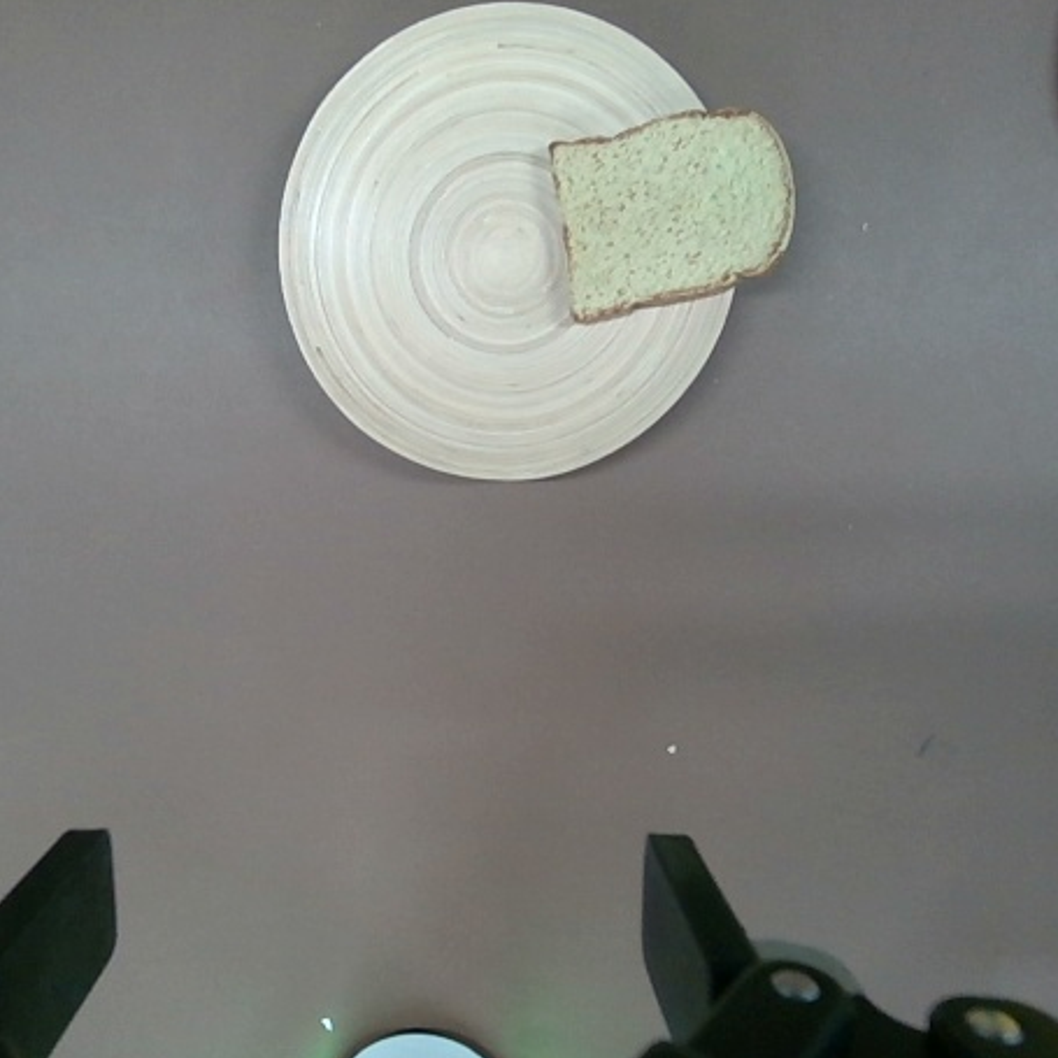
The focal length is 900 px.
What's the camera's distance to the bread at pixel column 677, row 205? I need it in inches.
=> 22.4 in
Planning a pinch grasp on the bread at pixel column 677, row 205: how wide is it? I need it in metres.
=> 0.142 m
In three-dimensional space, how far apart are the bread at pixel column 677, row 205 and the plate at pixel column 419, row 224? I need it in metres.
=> 0.173 m
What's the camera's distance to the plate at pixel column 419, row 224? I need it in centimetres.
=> 62.1 cm
